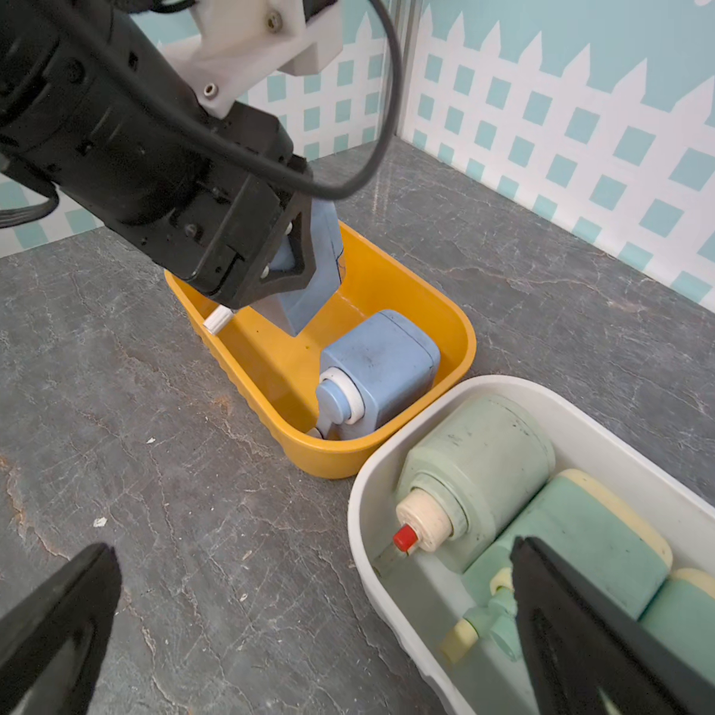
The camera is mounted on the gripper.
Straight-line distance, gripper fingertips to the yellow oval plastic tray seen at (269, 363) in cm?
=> About 25.4 centimeters.
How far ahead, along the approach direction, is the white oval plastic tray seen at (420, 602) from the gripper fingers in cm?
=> Something like 8.4 centimeters.
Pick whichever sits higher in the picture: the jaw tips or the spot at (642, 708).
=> In the picture, the jaw tips appear higher than the spot at (642, 708).
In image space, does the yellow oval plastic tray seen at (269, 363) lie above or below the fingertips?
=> The yellow oval plastic tray seen at (269, 363) appears above the fingertips in the picture.
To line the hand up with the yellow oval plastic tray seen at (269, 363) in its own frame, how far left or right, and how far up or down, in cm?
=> The sideways and vertical offset from the gripper's axis to the yellow oval plastic tray seen at (269, 363) is 3.8 centimeters left and 7.8 centimeters down.
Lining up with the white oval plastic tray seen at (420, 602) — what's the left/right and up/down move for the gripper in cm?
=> The offset is 6.3 centimeters right and 14.0 centimeters down.
